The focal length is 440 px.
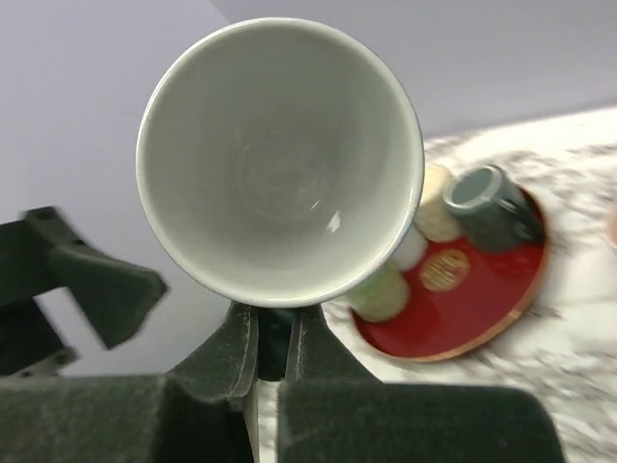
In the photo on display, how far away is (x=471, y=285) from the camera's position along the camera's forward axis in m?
0.580

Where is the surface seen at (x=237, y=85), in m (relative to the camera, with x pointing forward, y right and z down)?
(0.115, -0.019, -0.038)

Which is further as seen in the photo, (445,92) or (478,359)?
(445,92)

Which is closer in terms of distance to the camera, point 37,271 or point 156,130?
point 156,130

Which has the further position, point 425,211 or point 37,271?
point 425,211

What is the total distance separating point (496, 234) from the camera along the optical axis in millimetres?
560

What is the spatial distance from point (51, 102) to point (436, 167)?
0.618 m

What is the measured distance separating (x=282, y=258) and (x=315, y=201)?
2.3cm

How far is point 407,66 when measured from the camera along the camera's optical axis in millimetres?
752

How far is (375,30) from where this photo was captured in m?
0.726

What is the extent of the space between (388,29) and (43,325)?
65.5 centimetres

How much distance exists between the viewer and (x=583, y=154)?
23.42 inches

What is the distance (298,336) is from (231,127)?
0.062 meters

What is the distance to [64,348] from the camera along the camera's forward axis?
0.261m

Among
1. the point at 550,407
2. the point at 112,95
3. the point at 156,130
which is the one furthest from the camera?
the point at 112,95

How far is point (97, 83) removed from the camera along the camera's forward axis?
2.442 ft

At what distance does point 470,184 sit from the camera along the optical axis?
22.47 inches

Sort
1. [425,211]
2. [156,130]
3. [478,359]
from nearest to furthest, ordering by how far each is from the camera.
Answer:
[156,130] < [478,359] < [425,211]

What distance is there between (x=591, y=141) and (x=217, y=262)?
0.646m

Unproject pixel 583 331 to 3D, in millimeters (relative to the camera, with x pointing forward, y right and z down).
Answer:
(452, 284, 103)

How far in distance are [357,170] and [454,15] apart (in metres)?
0.611

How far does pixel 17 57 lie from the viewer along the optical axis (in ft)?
2.221

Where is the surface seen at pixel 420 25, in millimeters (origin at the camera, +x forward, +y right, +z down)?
(672, 169, -312)
